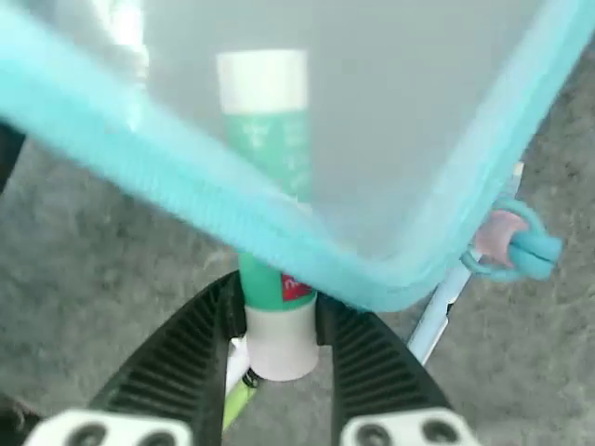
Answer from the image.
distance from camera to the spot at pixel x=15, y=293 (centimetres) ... 22.0
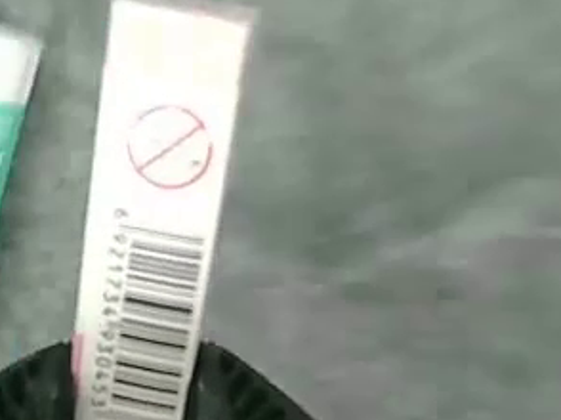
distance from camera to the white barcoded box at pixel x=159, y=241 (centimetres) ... 11.7
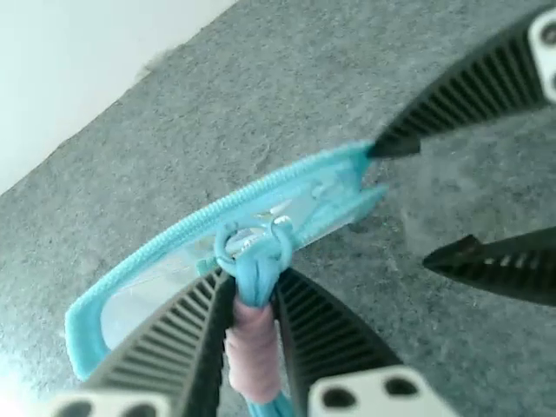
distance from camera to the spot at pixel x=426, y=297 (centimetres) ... 26.3
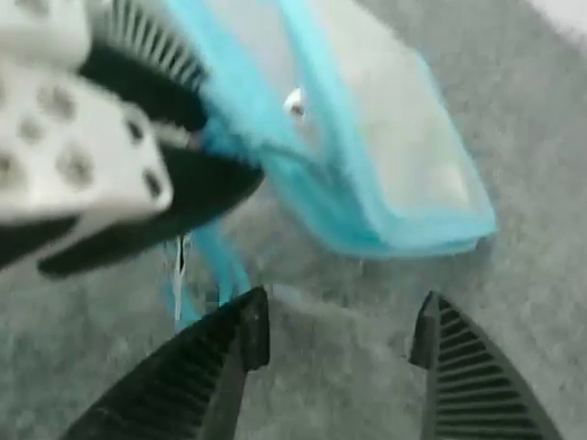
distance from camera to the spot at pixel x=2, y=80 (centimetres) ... 6.8
